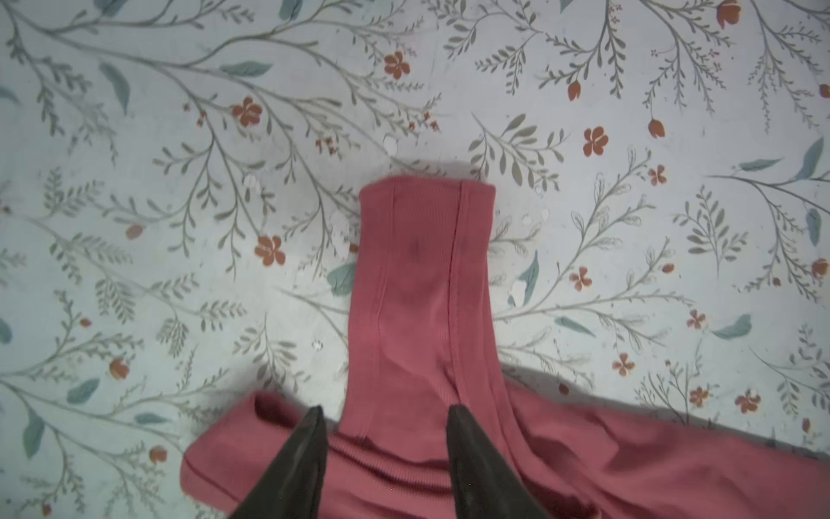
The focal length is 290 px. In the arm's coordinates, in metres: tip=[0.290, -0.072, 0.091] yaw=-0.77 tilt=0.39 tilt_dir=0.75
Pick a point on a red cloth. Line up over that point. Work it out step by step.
Red cloth: at (618, 463)
Spot straight below the gripper: (385, 336)
Error right in the image: about 0.147 m
Error up in the image: about -0.078 m
Image right, in the arm's axes = (cos(yaw), sin(yaw)) = (cos(-0.77), sin(-0.77)) = (0.718, -0.696)
Image up, in the arm's axes = (-sin(yaw), cos(yaw)) = (0.696, 0.718)
Move = error right * image right + error up * image up = 0.147 * (0.718, -0.696) + (-0.078) * (0.696, 0.718) = (0.051, -0.158) m
Goal = tip + move = (0.290, -0.072) + (0.051, -0.158) = (0.341, -0.230) m
Length of the move = sqrt(0.051^2 + (-0.158)^2) = 0.166 m
Lined up to begin with (within 0.02 m)? 0.166 >= 0.02, so no
